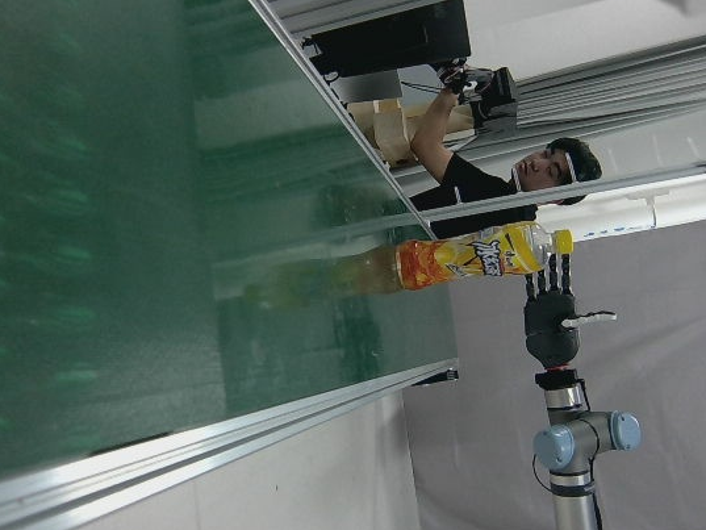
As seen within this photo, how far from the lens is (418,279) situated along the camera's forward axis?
0.818 metres

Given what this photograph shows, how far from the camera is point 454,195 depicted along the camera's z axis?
187.6 cm

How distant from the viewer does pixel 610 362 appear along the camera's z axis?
62.37 inches

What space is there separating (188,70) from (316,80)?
25.0 centimetres

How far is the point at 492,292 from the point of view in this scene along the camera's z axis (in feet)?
5.490

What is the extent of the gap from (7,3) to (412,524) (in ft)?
5.315

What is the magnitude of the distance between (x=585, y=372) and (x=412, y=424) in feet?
1.600

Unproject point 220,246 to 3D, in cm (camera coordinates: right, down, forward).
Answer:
(-6.2, -0.9, 28.3)

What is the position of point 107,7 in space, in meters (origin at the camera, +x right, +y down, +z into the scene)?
(-0.090, -0.094, 0.222)

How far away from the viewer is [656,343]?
155.7 centimetres

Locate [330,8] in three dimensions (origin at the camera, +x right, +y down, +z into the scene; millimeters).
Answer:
(-26, -296, 704)

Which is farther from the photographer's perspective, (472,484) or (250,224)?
(472,484)

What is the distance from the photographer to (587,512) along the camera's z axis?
1.128m

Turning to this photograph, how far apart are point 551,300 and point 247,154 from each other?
110.0 centimetres

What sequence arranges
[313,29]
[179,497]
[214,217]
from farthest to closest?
[313,29] → [179,497] → [214,217]

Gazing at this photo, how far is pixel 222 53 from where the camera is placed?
0.324 meters

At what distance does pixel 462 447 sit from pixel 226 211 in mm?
1502

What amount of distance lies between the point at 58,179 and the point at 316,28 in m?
0.600

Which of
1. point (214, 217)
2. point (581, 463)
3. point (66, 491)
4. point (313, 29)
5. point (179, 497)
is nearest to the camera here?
point (66, 491)

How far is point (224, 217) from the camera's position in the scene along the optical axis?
0.960ft

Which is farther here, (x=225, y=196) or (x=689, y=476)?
(x=689, y=476)

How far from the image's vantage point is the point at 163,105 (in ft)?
0.826

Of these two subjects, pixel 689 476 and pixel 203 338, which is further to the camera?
pixel 689 476
